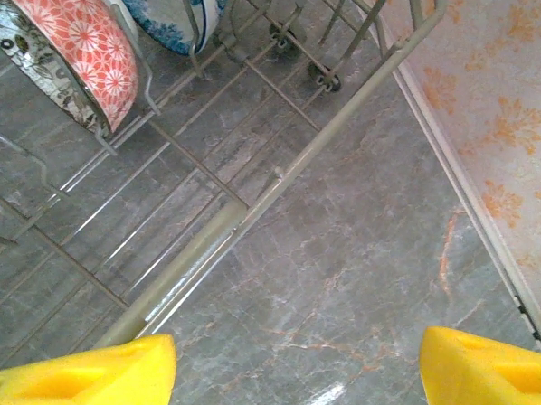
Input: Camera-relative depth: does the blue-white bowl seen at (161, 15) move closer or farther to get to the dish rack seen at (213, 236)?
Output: closer
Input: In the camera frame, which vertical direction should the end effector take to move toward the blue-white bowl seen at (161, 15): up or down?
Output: up
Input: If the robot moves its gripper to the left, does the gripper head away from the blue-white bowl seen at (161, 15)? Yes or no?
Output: No.
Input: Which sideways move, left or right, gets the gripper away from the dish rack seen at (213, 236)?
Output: right
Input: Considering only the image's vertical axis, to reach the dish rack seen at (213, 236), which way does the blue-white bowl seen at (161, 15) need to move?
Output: down
